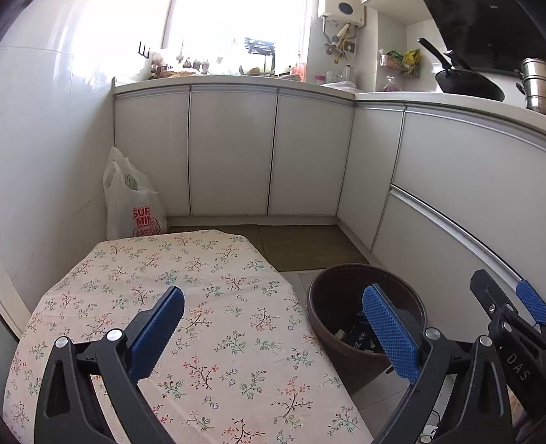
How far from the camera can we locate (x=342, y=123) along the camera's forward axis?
1010mm

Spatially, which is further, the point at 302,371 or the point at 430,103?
the point at 430,103

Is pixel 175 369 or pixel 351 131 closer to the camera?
pixel 175 369

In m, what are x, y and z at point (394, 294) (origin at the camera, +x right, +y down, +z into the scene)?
(0.288, 0.170, 0.447)

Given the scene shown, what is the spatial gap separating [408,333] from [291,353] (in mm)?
291

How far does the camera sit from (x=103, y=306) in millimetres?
321

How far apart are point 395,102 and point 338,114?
1.145 ft

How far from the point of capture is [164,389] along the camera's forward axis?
217 mm

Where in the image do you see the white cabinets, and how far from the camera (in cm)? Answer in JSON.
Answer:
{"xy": [231, 150], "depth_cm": 98.2}

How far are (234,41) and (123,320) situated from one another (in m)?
1.735

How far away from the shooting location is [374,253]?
88.1 centimetres

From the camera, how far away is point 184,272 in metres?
0.455

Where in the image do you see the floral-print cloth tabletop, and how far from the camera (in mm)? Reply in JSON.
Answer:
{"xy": [205, 312], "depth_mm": 366}

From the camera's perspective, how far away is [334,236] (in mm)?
1192

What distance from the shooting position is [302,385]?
254mm

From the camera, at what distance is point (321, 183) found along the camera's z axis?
1140 millimetres

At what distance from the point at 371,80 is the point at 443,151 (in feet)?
3.358

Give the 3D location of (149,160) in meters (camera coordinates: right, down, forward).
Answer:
(-0.587, -0.294, 0.911)

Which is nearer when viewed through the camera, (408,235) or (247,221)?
(408,235)
